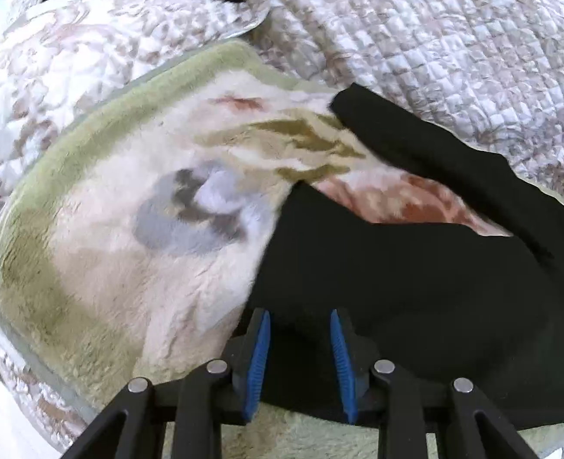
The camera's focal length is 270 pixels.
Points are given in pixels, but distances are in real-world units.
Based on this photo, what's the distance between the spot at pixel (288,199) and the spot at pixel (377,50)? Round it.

Approx. 36 centimetres

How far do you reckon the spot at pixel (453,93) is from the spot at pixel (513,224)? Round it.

Approx. 27 centimetres

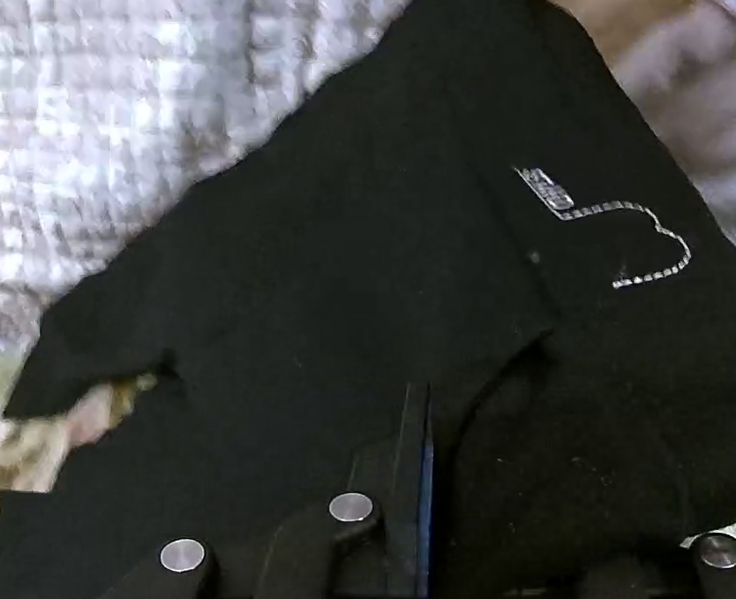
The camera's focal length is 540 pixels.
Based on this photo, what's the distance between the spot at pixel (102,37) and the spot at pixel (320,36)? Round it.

Approx. 21 centimetres

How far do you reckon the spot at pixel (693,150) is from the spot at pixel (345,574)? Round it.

Approx. 18 centimetres

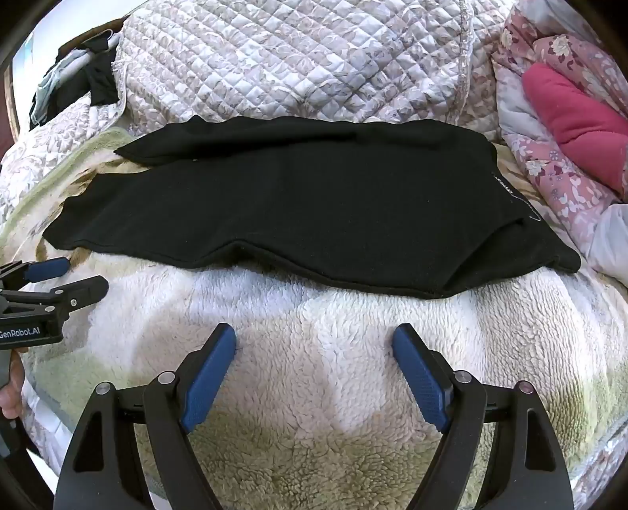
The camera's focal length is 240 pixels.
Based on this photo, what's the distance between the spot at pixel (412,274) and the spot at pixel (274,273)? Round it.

Approx. 8 centimetres

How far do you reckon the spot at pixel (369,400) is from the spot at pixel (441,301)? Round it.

Approx. 7 centimetres

